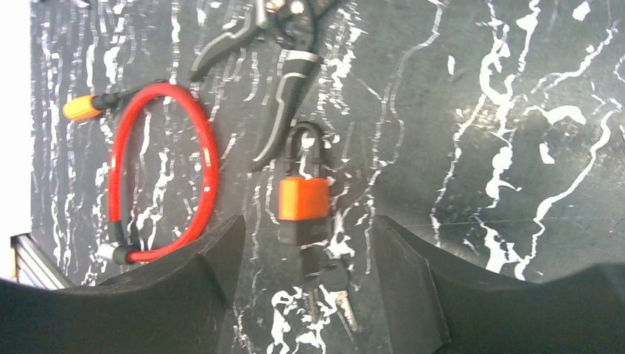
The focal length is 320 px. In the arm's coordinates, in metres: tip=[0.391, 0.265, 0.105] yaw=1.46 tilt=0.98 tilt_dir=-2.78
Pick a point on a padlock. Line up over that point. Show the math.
Padlock: pixel (302, 201)
Where the gripper would land: (367, 201)
Gap right in the image ≈ -0.027 m
Gap up in the image ≈ 0.002 m
Image right, in the arm's axes = (cos(yaw), sin(yaw)) = (cos(1.46), sin(1.46)) = (0.111, 0.994)
Image up, in the arm's axes = (-sin(yaw), cos(yaw)) = (-0.994, 0.111)
Move = gap right × image right + gap up × image up = -0.027 × (0.111, 0.994) + 0.002 × (-0.994, 0.111) = (-0.005, -0.027) m
Target = tip + move = (0.391, 0.265) + (-0.005, -0.027) = (0.386, 0.238) m
Length of the move = √((-0.005)² + (-0.027)²) = 0.027 m
Already lined up (within 0.02 m)? 0.027 ≥ 0.02, so no
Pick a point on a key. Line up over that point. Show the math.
Key: pixel (323, 275)
Where the gripper would land: (367, 201)
Gap right in the image ≈ -0.037 m
Gap up in the image ≈ -0.058 m
Image right, in the arm's axes = (cos(yaw), sin(yaw)) = (cos(1.46), sin(1.46)) = (0.111, 0.994)
Image up, in the arm's axes = (-sin(yaw), cos(yaw)) = (-0.994, 0.111)
Move = gap right × image right + gap up × image up = -0.037 × (0.111, 0.994) + (-0.058) × (-0.994, 0.111) = (0.054, -0.043) m
Target = tip + move = (0.391, 0.265) + (0.054, -0.043) = (0.445, 0.222) m
Length of the move = √(0.054² + (-0.043)²) = 0.069 m
Already lined up (within 0.02 m)? 0.069 ≥ 0.02, so no
